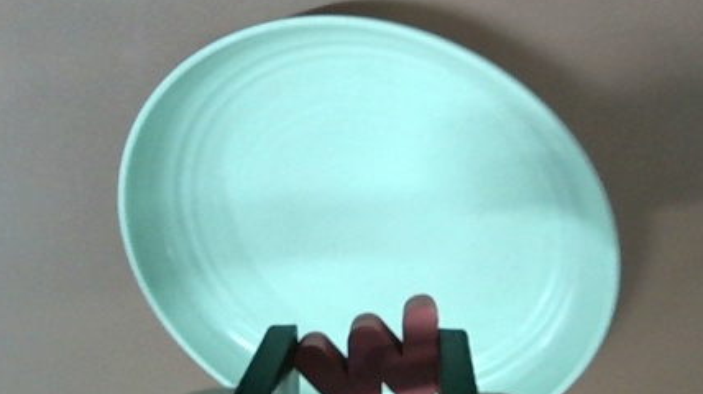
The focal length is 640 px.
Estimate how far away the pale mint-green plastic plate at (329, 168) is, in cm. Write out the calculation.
True span ≈ 19.1 cm
Edge pixels: (118, 189), (613, 223)
Span in the image = √((613 − 118)² + (223 − 189)²) = 496 px
Depth = focal length × true span / span in the image = 640 × 19.1 / 496 = 24.6 cm
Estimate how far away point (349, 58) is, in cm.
23.5
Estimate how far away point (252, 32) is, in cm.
21.5
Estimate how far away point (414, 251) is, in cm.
26.9
